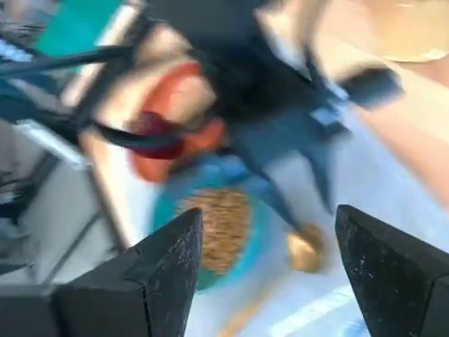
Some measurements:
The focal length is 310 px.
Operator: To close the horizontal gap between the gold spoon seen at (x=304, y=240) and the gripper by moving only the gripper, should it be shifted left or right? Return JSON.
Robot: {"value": "right"}
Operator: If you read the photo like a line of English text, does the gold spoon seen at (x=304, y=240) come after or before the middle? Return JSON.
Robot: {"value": "after"}
